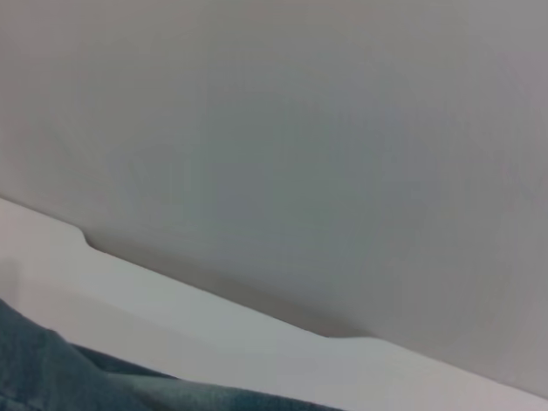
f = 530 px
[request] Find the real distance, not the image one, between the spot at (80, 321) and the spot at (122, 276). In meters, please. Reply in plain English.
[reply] That's roughly 0.072 m.
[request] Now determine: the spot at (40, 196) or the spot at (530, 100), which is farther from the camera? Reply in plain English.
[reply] The spot at (40, 196), by depth.
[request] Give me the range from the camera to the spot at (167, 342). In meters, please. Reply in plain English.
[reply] Maybe 0.496 m.
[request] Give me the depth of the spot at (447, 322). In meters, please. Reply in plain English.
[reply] I'd say 0.442 m.
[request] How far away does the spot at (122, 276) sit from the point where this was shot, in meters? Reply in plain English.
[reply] 0.581 m, roughly.
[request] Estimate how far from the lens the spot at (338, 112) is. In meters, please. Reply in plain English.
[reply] 0.398 m.
